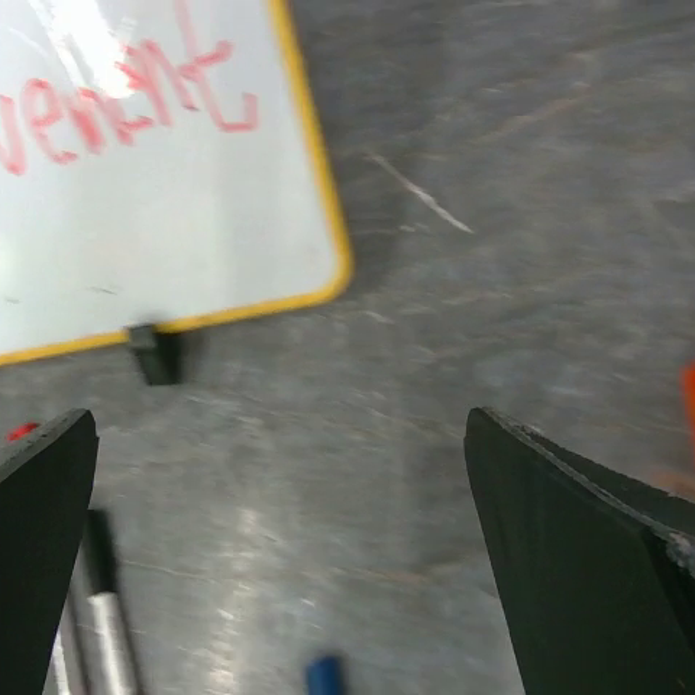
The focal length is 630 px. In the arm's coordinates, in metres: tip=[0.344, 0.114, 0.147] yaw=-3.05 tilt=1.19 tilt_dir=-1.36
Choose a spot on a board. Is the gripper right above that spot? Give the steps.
Board: at (10, 246)
Where the gripper would land: (376, 473)
Error right in the picture ≈ -0.150 m
Error up in the picture ≈ 0.100 m
Picture right, in the arm's axes = (cos(yaw), sin(yaw)) = (cos(-3.05), sin(-3.05)) = (-0.996, -0.091)
Picture up, in the arm's axes = (-sin(yaw), cos(yaw)) = (0.091, -0.996)
Move = error right × picture right + error up × picture up = -0.150 × (-0.996, -0.091) + 0.100 × (0.091, -0.996) = (0.159, -0.086) m
New position = tip + move = (0.344, 0.114) + (0.159, -0.086) = (0.503, 0.028) m
Distance to move = √(0.159² + (-0.086)²) = 0.181 m
Lined up (within 0.02 m)? 0.181 ≥ 0.02, so no
